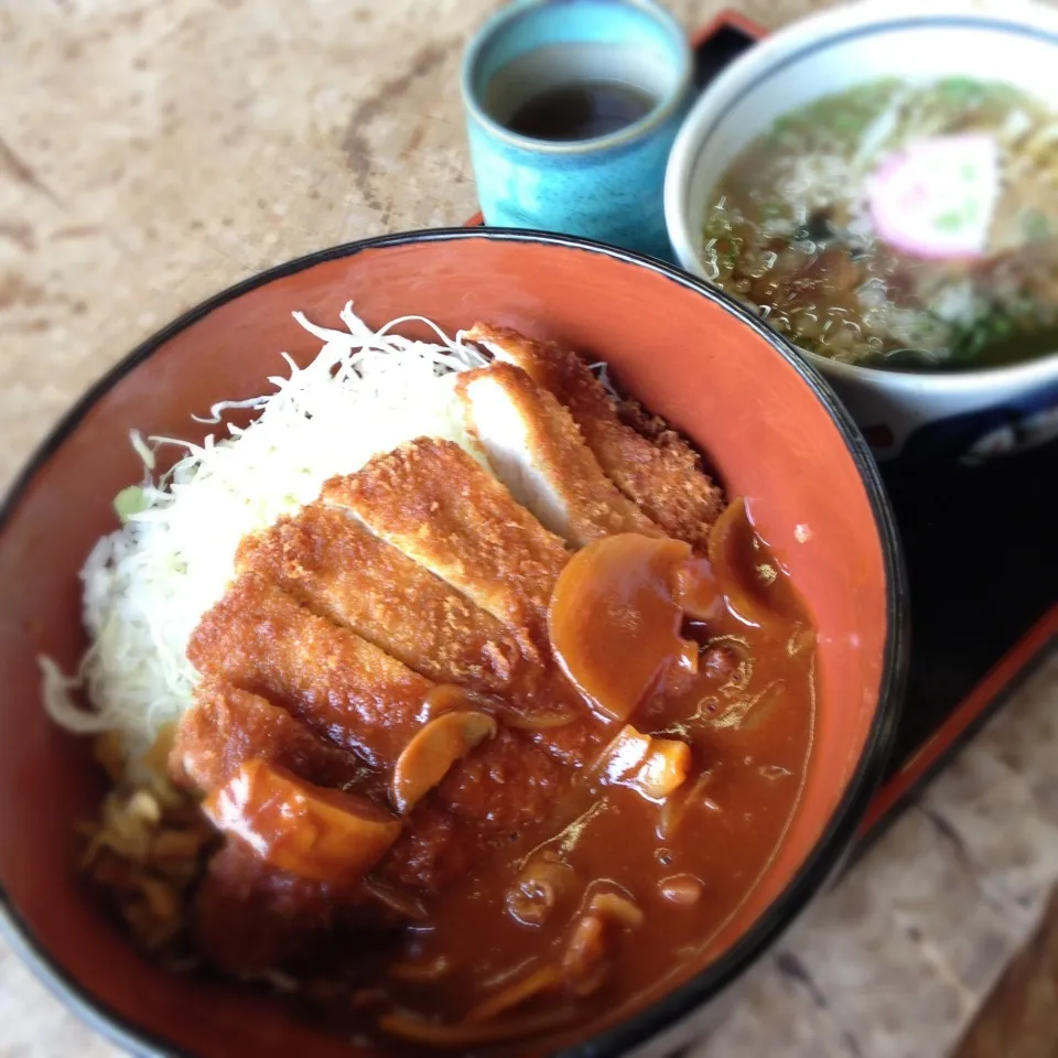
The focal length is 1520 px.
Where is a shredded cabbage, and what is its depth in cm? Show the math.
Pixel: (233, 507)
Edges: (47, 709), (421, 319)
Apparent size = √((421 - 47)² + (709 - 319)²) = 540 px
Physical size ≈ 10.5 cm
Distance from the camera = focal length × physical size / apparent size = 1520 × 10.5 / 540 = 29.6 cm
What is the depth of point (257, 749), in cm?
25.0
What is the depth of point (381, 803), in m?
0.25
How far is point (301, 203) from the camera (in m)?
0.38
